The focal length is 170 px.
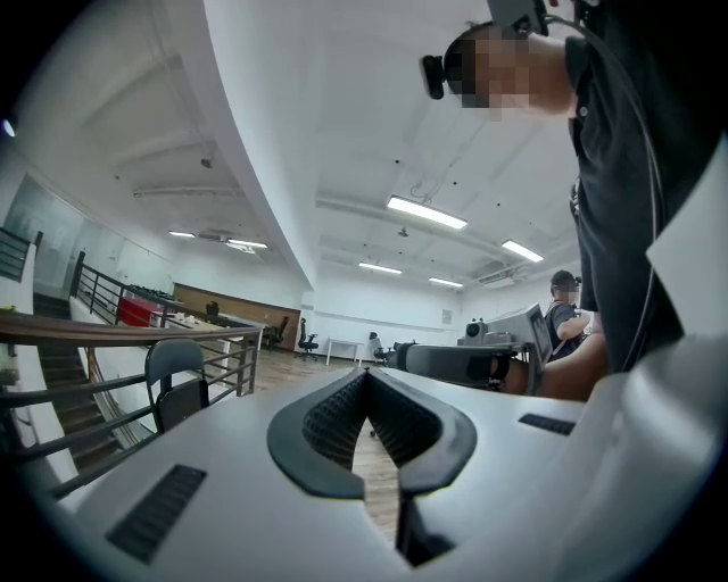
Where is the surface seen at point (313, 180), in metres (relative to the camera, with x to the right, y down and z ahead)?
(-0.886, -1.849, 2.619)

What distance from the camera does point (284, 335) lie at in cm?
520.8

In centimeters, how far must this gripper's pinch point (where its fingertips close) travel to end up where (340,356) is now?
592.8

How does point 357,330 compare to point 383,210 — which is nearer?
point 383,210

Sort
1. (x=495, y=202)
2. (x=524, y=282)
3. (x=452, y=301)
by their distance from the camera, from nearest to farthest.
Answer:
(x=495, y=202), (x=524, y=282), (x=452, y=301)

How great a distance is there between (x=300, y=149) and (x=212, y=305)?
4.798m

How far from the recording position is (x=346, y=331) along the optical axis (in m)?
5.645

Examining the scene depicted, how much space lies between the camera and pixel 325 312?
5.589 m

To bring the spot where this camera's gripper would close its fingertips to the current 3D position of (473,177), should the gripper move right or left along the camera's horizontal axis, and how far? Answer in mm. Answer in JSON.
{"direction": "right", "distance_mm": 1785}

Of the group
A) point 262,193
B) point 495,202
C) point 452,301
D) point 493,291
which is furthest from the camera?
point 452,301

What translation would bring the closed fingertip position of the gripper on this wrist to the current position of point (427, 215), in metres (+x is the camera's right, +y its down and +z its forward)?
(0.861, -1.051, 2.098)

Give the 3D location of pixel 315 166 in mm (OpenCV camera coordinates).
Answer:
(-822, -2026, 2475)

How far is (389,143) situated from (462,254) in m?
3.548

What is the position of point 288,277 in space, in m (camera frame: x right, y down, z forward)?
(-2.561, -0.301, 5.466)

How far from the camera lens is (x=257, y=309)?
16.896ft

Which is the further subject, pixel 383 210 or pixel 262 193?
pixel 383 210

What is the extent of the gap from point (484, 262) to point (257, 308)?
7360mm

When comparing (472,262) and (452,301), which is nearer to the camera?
(472,262)

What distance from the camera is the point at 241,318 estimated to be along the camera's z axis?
16.366 ft

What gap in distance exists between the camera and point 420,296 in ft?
20.498

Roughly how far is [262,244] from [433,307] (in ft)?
20.037

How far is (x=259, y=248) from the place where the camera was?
492.3cm

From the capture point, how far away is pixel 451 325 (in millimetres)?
6280

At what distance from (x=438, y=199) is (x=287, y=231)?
271.3 centimetres

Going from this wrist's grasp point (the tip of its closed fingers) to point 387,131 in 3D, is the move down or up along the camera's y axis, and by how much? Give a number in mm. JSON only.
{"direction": "up", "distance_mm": 2153}

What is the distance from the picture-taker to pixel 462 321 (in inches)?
241.17

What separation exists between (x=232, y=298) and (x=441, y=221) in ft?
21.005
